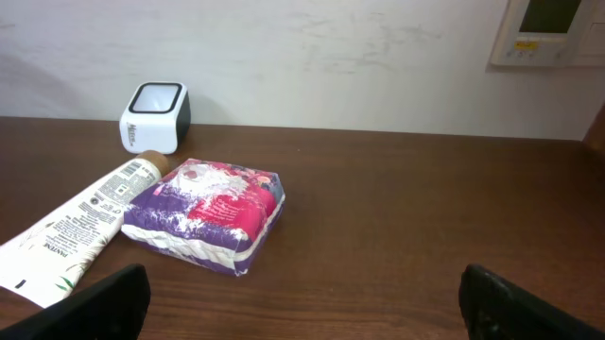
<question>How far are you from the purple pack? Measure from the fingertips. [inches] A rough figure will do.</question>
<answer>8 inches</answer>
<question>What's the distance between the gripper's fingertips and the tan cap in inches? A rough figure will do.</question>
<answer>15 inches</answer>
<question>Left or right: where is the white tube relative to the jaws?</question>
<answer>left</answer>
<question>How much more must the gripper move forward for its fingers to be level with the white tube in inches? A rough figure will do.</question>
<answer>6 inches</answer>
